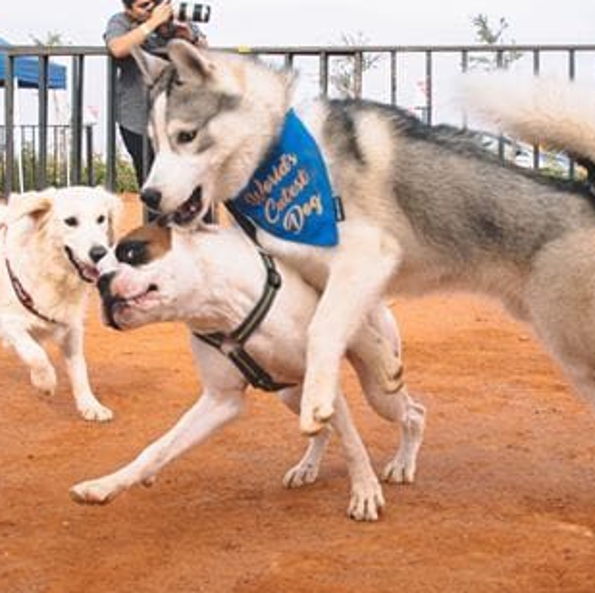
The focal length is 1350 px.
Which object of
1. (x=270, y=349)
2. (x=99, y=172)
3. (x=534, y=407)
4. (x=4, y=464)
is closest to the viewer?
(x=270, y=349)

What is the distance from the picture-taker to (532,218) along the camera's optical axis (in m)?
4.35

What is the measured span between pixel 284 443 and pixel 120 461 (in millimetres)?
700

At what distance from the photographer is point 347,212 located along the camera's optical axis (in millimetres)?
4302

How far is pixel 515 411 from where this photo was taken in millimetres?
5947

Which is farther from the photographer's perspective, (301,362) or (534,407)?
(534,407)

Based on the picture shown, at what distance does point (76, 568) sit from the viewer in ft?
12.1

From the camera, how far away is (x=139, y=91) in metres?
8.24

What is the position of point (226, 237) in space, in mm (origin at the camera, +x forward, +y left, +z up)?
(4229, 223, 184)

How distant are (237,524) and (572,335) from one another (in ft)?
3.95

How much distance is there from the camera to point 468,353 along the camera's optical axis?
7532 mm

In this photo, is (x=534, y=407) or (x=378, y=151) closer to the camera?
(x=378, y=151)

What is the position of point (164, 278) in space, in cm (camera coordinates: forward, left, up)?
(403, 40, 5)

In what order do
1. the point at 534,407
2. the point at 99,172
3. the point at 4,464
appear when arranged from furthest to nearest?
the point at 99,172 → the point at 534,407 → the point at 4,464

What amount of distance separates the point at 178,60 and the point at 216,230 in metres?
0.55

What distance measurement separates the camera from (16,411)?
5.98 meters

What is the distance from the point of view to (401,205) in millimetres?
4401

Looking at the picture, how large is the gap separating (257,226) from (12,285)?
191cm

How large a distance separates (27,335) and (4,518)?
5.88ft

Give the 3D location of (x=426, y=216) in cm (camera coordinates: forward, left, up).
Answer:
(442, -42, 26)

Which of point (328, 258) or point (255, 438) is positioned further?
point (255, 438)

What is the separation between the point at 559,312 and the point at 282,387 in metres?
0.93

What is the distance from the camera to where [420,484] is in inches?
183
